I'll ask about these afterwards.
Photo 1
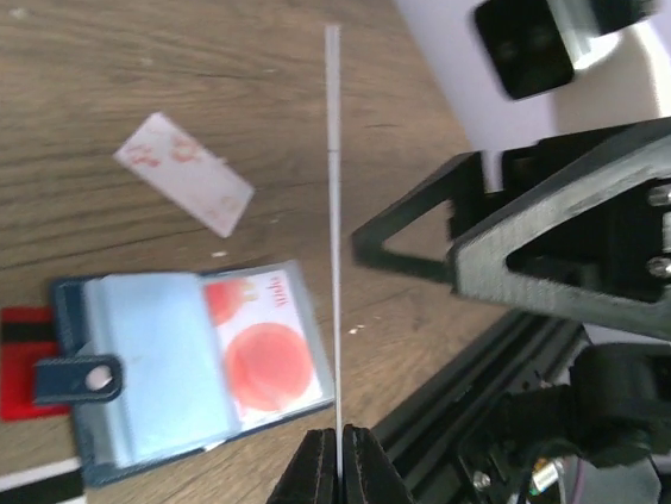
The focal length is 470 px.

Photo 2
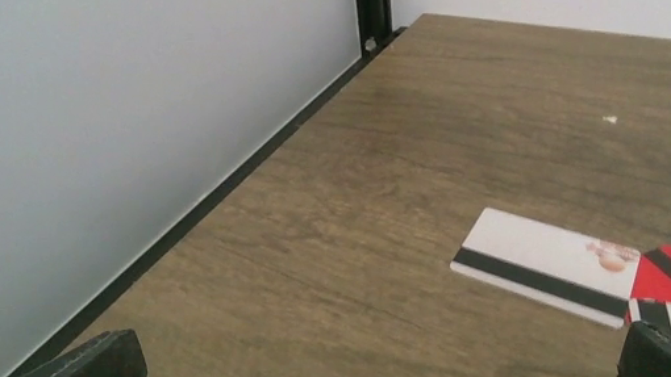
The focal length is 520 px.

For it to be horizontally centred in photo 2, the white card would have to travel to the left.
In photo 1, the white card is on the left.
